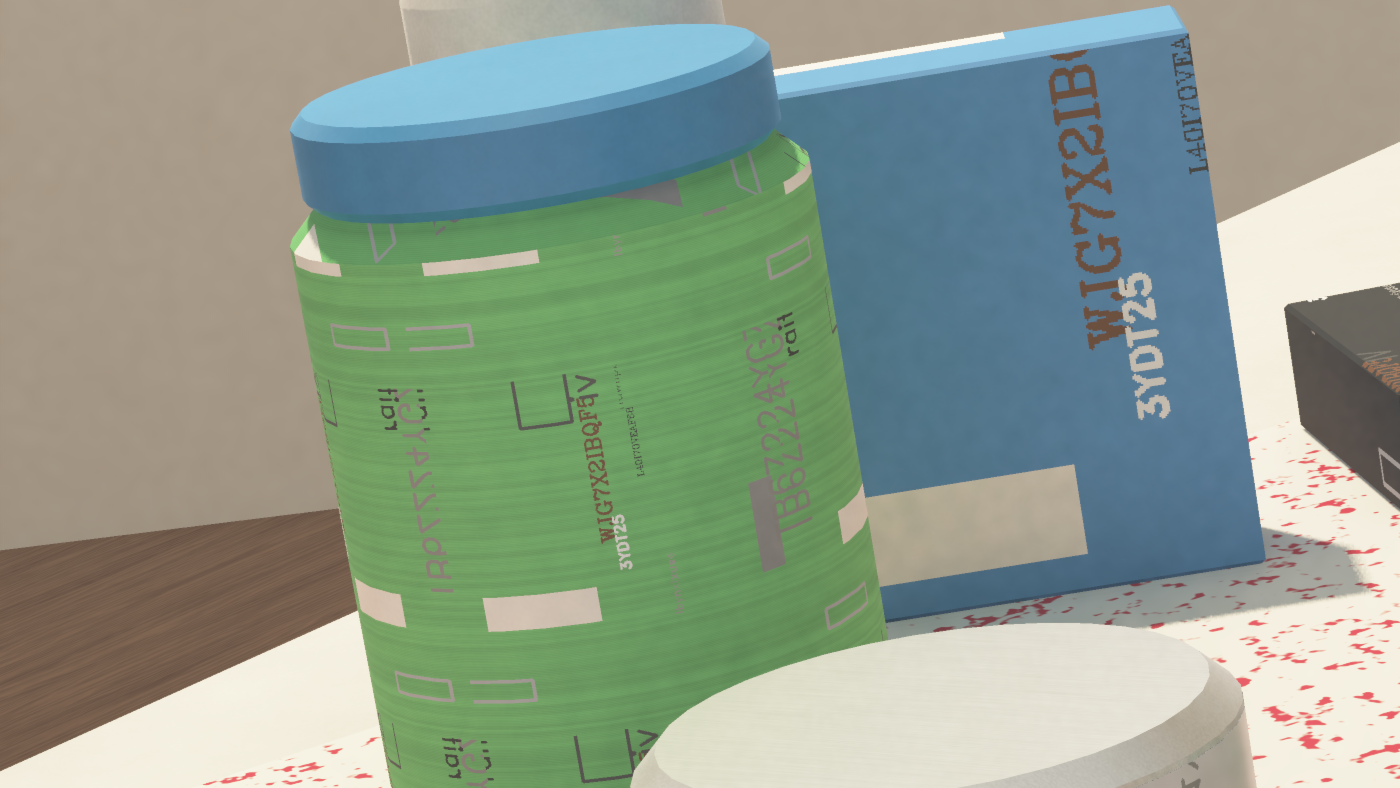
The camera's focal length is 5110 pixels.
the jar @ (577,396) z-depth (metres): 0.76
camera depth of the box @ (1030,311) (metres): 0.87
the point at (1302,102) z-depth (metres): 3.99
farther from camera (the point at (732,20) vs the point at (113,744)): point at (732,20)
